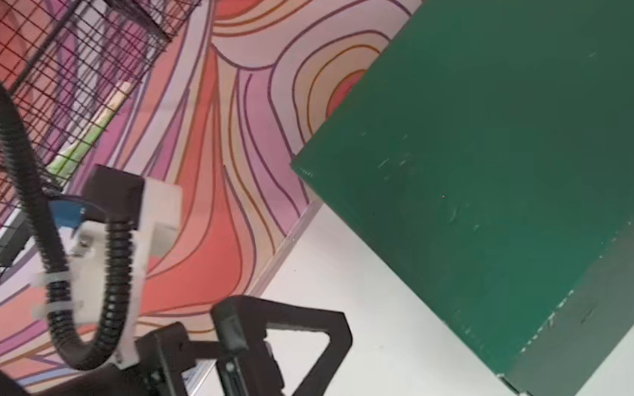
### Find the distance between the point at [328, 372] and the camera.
10.1 in

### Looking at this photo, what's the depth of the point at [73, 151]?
18.5 in

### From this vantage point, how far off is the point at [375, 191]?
15.0 in

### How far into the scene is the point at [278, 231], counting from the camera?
26.1 in

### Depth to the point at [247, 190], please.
24.2 in

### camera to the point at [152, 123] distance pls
20.5 in

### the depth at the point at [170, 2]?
18.9 in

